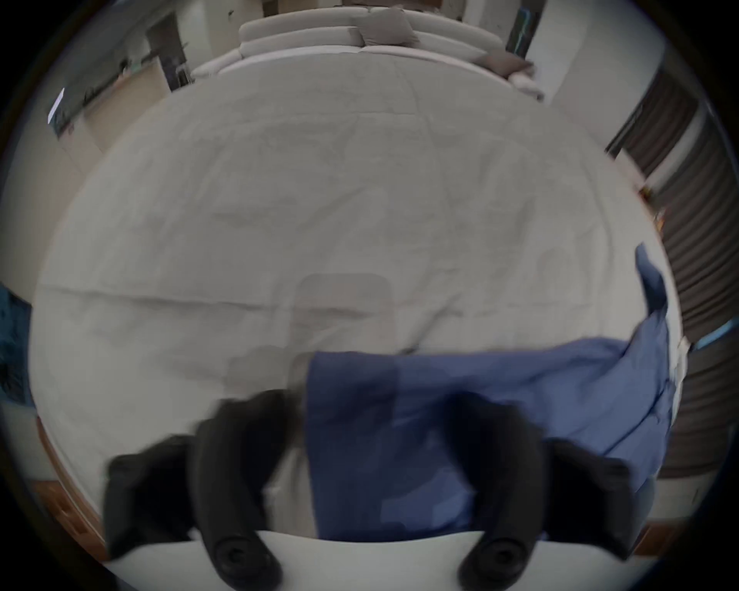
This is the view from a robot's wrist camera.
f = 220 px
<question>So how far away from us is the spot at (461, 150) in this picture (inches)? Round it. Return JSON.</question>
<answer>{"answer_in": 7}</answer>
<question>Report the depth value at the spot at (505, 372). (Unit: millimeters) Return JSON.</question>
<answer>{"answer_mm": 88}</answer>
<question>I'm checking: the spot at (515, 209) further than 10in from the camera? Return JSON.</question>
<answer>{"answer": false}</answer>
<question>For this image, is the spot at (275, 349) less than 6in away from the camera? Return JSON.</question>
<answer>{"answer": true}</answer>
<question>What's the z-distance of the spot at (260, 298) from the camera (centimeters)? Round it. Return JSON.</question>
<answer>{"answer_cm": 11}</answer>
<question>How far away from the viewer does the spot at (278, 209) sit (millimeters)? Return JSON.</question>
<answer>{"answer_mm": 130}</answer>
